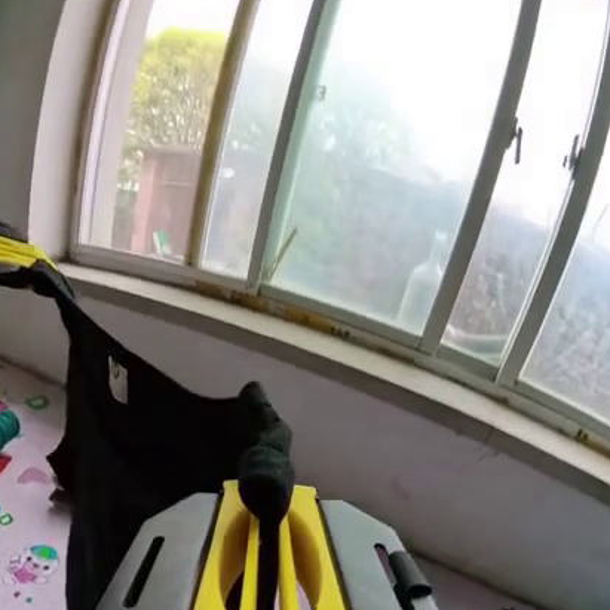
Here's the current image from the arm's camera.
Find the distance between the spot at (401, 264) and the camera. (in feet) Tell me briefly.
4.2 ft.
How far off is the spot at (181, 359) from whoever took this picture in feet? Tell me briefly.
Approximately 4.3 ft.
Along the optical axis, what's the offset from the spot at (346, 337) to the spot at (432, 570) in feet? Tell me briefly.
Roughly -1.0 ft.
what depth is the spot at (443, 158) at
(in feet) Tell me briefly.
Estimated at 3.9 ft.
